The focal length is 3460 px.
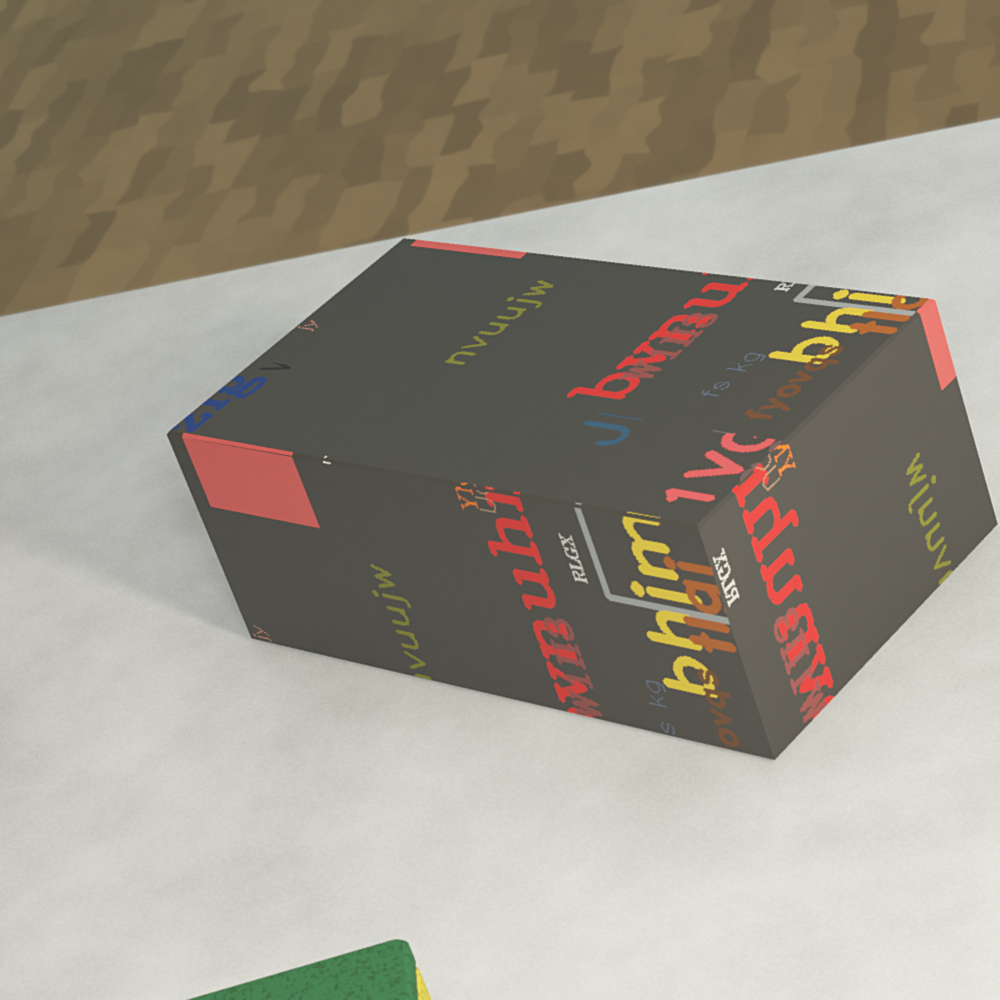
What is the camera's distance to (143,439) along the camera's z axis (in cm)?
98.7

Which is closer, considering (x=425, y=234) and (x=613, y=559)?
(x=613, y=559)

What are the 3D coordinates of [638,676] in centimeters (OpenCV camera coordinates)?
(3.1, 4.0, 77.7)

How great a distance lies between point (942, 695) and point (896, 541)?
4.0 centimetres

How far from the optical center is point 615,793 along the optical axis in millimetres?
772

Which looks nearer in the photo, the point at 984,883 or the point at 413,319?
the point at 984,883

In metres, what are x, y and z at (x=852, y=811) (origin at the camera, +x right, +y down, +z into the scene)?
(0.075, 0.067, 0.740)

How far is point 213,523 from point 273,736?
0.187 feet

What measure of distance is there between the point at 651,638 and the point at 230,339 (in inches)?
11.55

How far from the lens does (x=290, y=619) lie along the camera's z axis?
2.813ft

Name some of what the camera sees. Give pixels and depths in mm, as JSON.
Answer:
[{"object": "box", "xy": [594, 485], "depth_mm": 759}]

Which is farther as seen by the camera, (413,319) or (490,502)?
(413,319)

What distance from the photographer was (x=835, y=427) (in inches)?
30.03

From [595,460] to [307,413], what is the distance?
0.091 meters

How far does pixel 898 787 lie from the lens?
0.742 metres

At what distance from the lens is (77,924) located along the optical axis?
793 mm

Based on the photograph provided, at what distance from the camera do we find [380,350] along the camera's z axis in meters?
0.845

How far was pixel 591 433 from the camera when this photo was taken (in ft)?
2.556
